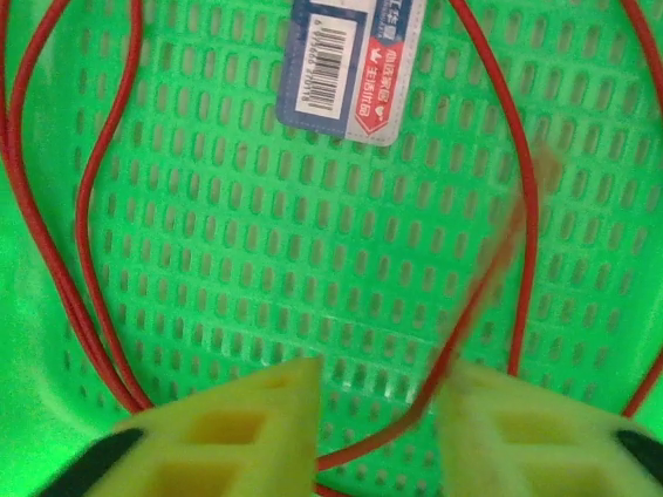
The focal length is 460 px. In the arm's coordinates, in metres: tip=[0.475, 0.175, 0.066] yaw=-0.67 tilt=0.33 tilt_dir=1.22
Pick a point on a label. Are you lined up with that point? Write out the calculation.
Label: at (364, 33)
Where the gripper would land: (394, 307)
Gap right in the picture ≈ -0.008 m
Gap up in the picture ≈ 0.076 m
Picture right, in the arm's axes = (cos(yaw), sin(yaw)) = (cos(-0.67), sin(-0.67)) = (0.784, -0.621)
Picture up, in the arm's axes = (-sin(yaw), cos(yaw)) = (0.621, 0.784)
Move = gap right × picture right + gap up × picture up = -0.008 × (0.784, -0.621) + 0.076 × (0.621, 0.784) = (0.041, 0.065) m
Target = tip + move = (0.475, 0.175) + (0.041, 0.065) = (0.516, 0.240) m
Length of the move = √(0.041² + 0.065²) = 0.077 m
Lined up (within 0.02 m)? 0.077 ≥ 0.02, so no
